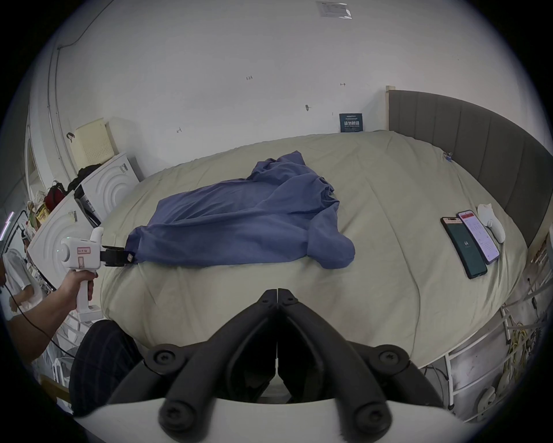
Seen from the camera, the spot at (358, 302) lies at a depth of 20 cm.
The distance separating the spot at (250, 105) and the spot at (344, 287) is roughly 116 cm.
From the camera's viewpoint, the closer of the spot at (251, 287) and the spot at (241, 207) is the spot at (251, 287).
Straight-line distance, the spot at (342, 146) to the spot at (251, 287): 68 cm.
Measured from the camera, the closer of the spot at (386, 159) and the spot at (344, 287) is the spot at (344, 287).
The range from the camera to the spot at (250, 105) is 92 cm.
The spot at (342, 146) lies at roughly 65 cm from the camera.
